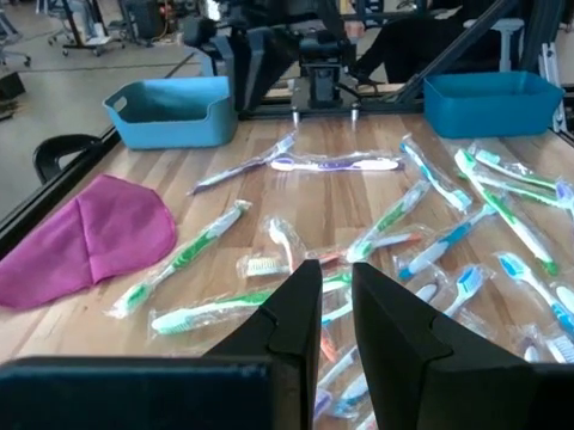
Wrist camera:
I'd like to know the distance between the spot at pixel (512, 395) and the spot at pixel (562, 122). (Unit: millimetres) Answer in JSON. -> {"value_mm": 724}
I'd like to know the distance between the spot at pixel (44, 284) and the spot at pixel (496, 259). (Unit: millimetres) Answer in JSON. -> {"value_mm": 443}
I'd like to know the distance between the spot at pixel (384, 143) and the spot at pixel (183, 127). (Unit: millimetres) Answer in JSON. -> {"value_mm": 318}
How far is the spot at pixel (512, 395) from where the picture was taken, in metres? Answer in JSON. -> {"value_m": 0.038}
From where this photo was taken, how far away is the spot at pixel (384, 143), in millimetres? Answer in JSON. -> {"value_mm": 612}
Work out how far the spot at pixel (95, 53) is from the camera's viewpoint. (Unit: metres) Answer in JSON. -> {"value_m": 5.310}
